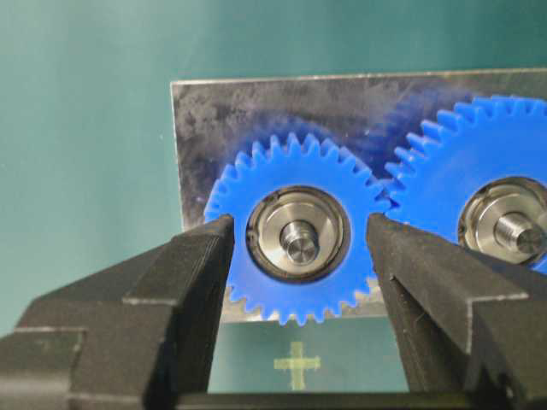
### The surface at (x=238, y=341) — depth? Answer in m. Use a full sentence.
Along the camera's viewing axis, the surface at (x=238, y=341) is 0.266 m out.

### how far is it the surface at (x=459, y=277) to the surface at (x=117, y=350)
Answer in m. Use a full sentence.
A straight line from the surface at (x=459, y=277) to the surface at (x=117, y=350) would be 0.061 m long.

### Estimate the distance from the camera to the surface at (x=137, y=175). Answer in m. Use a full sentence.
The z-distance from the camera to the surface at (x=137, y=175) is 0.245 m.

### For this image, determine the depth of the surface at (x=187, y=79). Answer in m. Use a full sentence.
The range from the camera to the surface at (x=187, y=79) is 0.235 m.

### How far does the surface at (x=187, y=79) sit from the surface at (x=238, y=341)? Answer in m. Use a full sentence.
The surface at (x=238, y=341) and the surface at (x=187, y=79) sit about 0.124 m from each other.

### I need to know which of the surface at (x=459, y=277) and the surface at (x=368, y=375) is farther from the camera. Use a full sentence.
Between the surface at (x=459, y=277) and the surface at (x=368, y=375), the object deeper in the scene is the surface at (x=368, y=375).

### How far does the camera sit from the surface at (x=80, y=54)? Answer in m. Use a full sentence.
The camera sees the surface at (x=80, y=54) at a depth of 0.232 m.

